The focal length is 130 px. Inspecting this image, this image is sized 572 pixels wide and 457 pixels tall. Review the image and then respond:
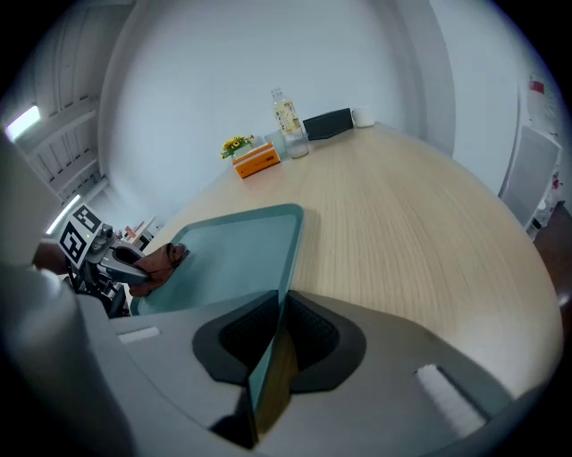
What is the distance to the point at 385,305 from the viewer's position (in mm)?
78

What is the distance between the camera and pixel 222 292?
0.143 meters

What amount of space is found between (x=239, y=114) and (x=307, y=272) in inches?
40.59

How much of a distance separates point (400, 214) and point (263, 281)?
0.565 ft

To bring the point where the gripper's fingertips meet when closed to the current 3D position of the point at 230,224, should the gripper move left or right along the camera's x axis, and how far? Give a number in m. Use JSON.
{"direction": "left", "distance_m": 0.099}

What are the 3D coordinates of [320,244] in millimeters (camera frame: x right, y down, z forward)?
(38, 20, 144)

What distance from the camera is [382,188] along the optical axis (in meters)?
0.168

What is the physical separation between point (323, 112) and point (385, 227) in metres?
0.828

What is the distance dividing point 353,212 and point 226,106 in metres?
1.054

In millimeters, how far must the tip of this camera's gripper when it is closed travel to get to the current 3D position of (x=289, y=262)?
38

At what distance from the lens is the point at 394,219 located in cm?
12.6

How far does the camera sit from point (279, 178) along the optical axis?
339mm

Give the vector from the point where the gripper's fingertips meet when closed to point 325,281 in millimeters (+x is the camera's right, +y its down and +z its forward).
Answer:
(42, -4, 5)

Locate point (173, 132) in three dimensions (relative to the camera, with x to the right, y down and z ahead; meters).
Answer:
(-0.980, -0.823, 0.830)

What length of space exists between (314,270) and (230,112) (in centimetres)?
107.1

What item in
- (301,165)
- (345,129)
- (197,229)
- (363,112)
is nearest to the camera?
(197,229)

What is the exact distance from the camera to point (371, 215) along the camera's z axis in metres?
0.143

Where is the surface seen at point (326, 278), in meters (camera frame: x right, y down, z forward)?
(0.037, 0.047, 0.114)

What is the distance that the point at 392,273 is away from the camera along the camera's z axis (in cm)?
9.2

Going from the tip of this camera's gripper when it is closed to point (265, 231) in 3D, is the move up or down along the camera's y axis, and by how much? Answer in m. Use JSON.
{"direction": "up", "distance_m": 0.045}

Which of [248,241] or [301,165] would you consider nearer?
[248,241]

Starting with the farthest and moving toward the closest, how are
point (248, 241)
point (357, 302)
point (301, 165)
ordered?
point (301, 165), point (248, 241), point (357, 302)

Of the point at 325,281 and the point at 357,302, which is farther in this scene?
the point at 325,281

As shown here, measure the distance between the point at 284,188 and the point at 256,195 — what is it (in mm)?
77

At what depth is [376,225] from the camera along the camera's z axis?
0.131 meters

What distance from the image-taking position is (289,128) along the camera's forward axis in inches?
13.75

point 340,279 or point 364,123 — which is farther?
point 364,123
